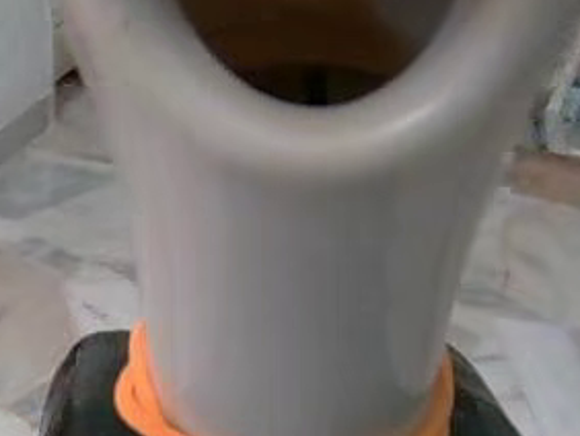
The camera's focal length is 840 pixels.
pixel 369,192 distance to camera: 6.8 cm
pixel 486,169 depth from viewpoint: 7.5 cm
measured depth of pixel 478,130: 6.9 cm
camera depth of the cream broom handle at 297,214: 6.9 cm
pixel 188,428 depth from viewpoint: 6.0 cm
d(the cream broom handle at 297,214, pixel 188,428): 2.0 cm
